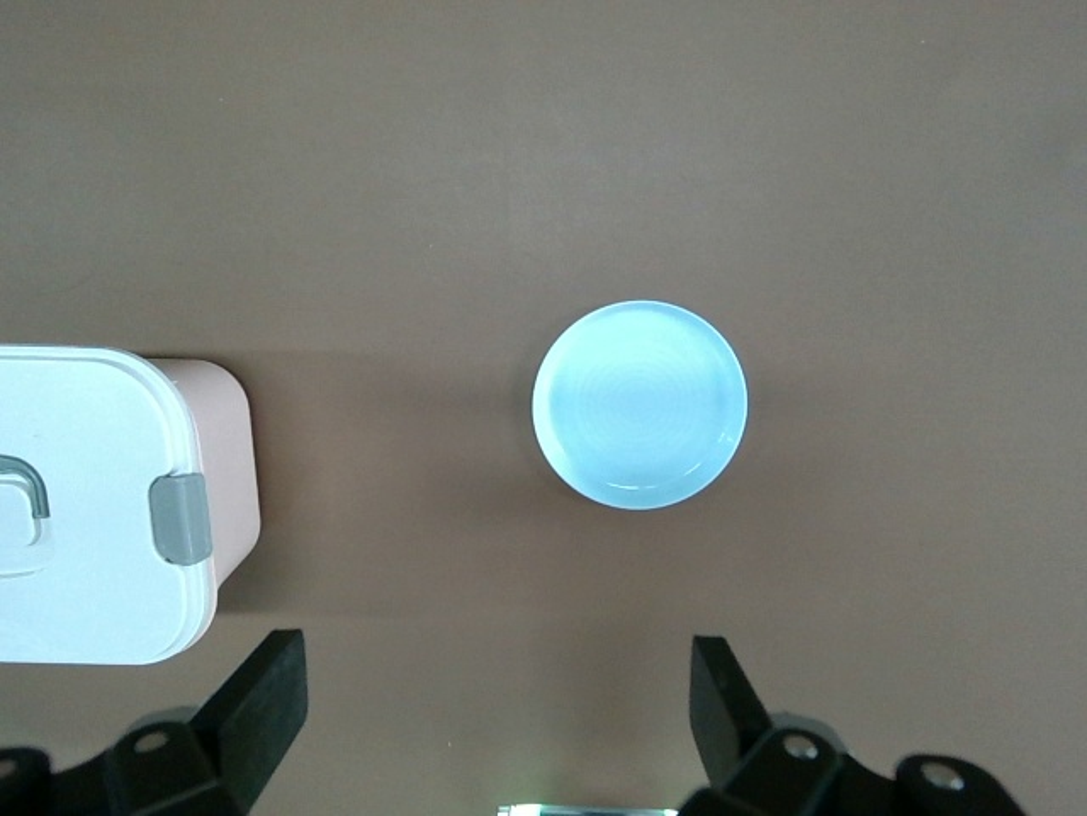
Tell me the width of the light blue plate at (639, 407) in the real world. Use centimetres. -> ~18.5 centimetres
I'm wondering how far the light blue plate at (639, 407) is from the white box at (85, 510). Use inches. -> ~17.0 inches
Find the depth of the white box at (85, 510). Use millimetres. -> ~462 millimetres
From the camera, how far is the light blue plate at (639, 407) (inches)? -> ~22.9 inches
